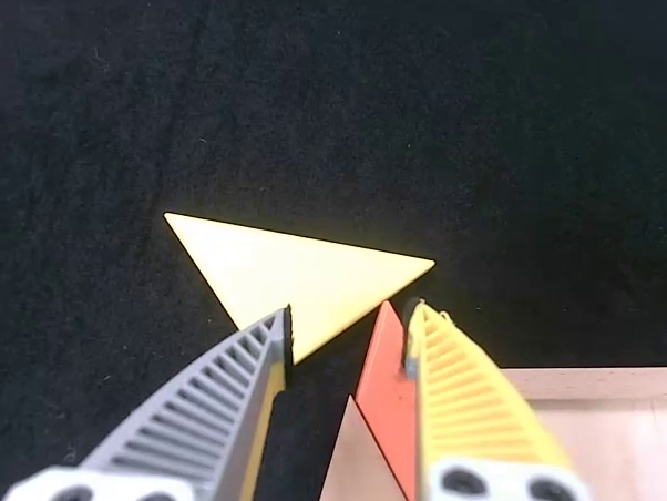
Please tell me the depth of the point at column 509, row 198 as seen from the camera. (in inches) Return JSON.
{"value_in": 7.7}
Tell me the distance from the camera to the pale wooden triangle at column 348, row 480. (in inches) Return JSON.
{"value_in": 6.3}
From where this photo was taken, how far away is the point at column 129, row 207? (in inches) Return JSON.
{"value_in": 7.3}
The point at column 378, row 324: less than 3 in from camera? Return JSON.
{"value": false}
